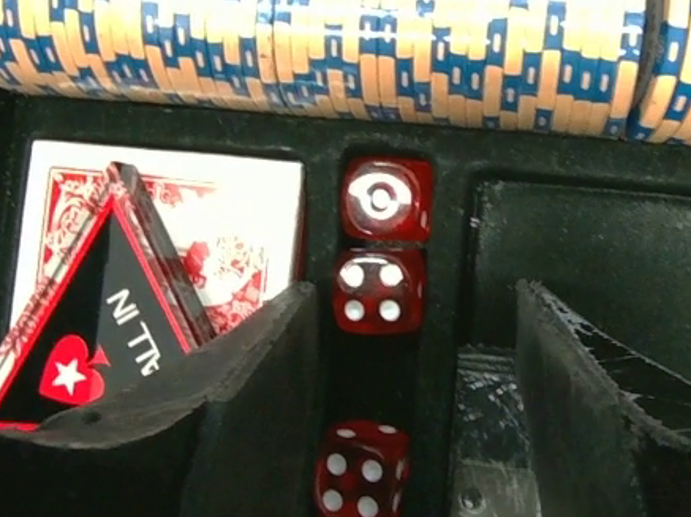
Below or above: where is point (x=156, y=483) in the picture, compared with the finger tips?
Below.
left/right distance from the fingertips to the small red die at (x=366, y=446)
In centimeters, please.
Left 1.0 centimeters.
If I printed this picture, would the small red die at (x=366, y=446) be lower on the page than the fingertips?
Yes.
